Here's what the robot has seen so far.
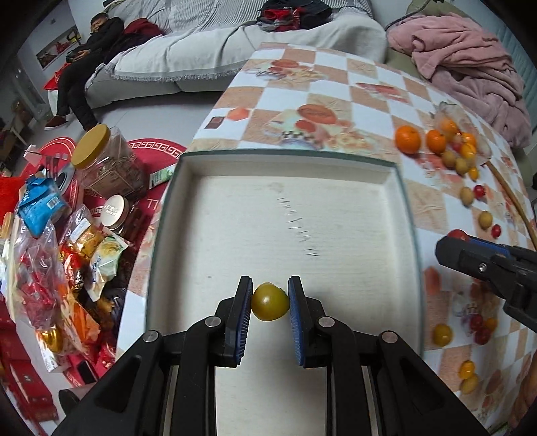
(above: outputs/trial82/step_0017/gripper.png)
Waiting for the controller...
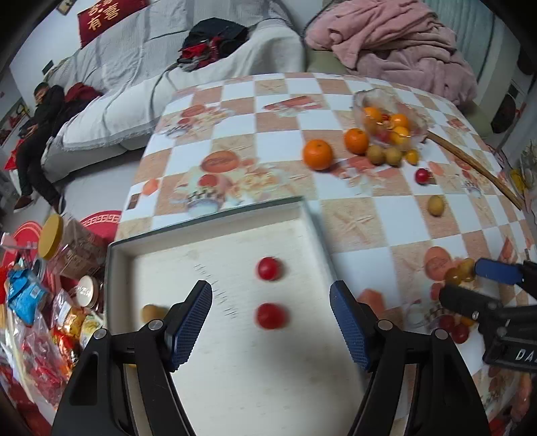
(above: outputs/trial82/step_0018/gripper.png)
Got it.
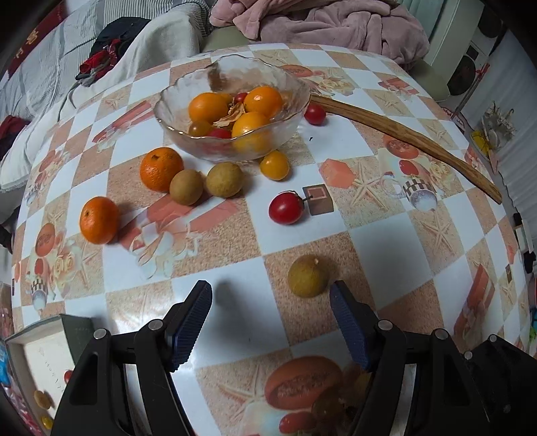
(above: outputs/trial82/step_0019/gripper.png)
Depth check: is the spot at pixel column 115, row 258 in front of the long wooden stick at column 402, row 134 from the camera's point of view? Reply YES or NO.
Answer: YES
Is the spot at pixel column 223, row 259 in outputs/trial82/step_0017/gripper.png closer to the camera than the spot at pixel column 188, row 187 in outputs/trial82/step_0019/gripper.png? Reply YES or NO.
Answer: NO
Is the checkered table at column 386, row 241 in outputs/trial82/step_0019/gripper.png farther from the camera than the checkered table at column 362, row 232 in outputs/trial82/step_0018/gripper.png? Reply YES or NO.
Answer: NO
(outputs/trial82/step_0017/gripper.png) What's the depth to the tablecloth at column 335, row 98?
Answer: 10.1 in
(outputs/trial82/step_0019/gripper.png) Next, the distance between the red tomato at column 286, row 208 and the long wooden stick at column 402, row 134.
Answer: 7.0 in
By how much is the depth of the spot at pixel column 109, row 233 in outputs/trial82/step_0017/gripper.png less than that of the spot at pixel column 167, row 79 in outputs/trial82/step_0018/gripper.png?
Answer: 12.5 in
